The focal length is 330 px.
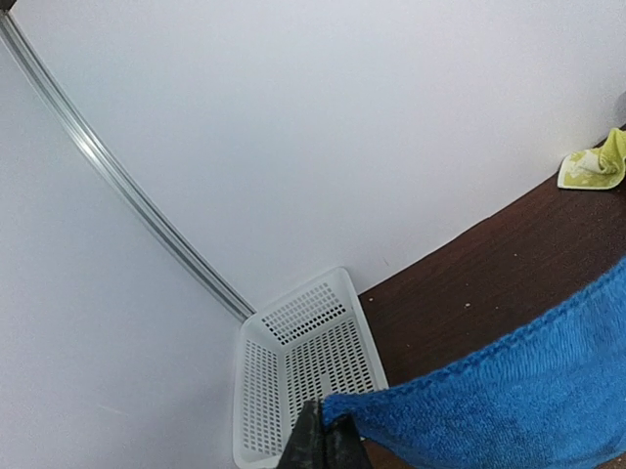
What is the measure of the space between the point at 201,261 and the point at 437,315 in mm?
464

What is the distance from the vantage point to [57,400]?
0.789 feet

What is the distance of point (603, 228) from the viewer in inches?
17.81

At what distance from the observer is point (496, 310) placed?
0.492 m

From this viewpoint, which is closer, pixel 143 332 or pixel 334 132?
pixel 143 332

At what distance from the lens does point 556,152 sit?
1.964 ft

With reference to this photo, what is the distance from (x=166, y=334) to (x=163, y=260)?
15.1 centimetres

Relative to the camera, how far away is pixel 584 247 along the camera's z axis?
0.457 metres

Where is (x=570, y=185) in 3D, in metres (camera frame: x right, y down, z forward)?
(0.538, -0.129, 0.565)

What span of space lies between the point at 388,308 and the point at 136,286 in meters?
0.465

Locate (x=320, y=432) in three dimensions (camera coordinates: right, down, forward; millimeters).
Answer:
(0, 47, 74)

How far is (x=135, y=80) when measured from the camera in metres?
0.451

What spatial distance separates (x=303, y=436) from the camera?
0.231ft

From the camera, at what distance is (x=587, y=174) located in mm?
548

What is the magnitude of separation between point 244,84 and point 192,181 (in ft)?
0.641

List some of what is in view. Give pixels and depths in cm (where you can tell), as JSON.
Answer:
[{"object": "blue towel", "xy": [509, 401]}, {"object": "white perforated basket", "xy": [303, 371], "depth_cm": 62.5}]
